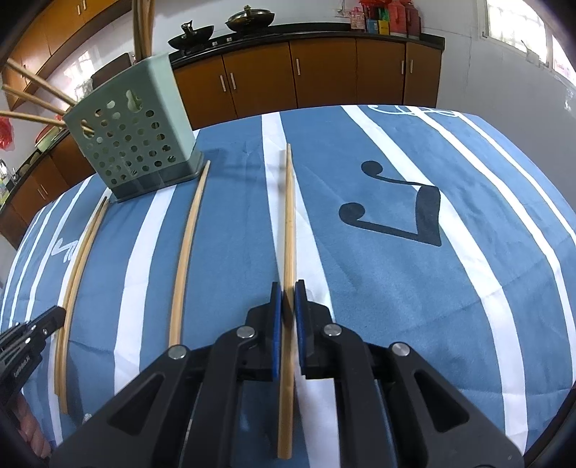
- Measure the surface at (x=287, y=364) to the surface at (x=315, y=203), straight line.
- roughly 11.9cm
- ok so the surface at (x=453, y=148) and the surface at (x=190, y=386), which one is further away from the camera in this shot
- the surface at (x=453, y=148)
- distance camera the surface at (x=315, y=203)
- roughly 17.3cm
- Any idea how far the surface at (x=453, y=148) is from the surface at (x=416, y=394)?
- roughly 30.0cm
